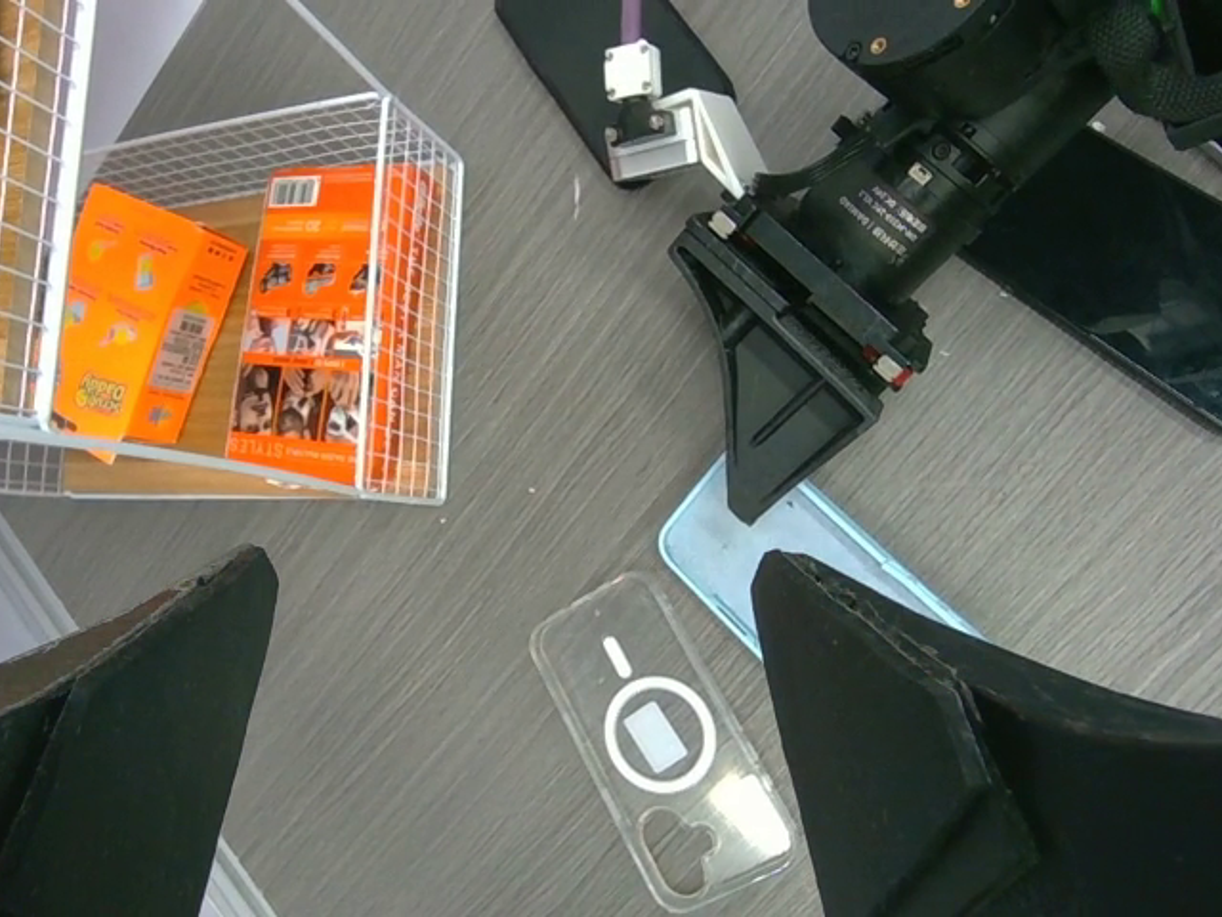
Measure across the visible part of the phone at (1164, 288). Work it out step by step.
Actual span ≈ 7.3 cm
Edges: (1117, 362), (1219, 203)
Span in the image = √((1219 - 1117)² + (362 - 203)²) = 189 px
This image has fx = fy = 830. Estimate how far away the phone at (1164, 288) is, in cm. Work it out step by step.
Depth = focal length × actual span / span in the image = 830 × 7.3 / 189 = 32.1 cm
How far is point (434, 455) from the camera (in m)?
0.46
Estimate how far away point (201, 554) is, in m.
0.53
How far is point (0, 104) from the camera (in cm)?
24.1
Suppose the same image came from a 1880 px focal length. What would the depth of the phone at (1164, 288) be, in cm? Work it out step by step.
Depth = focal length × actual span / span in the image = 1880 × 7.3 / 189 = 72.6 cm
